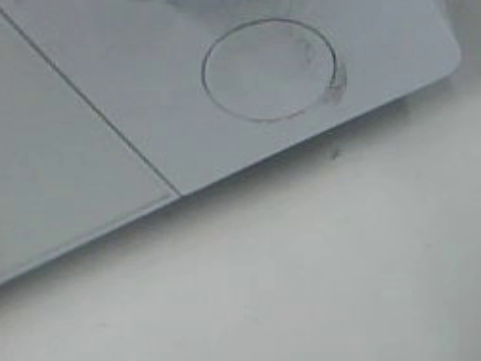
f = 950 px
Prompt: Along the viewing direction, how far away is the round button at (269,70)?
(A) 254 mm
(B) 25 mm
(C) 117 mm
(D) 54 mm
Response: A

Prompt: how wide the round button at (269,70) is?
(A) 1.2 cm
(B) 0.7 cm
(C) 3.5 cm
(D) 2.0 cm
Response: C

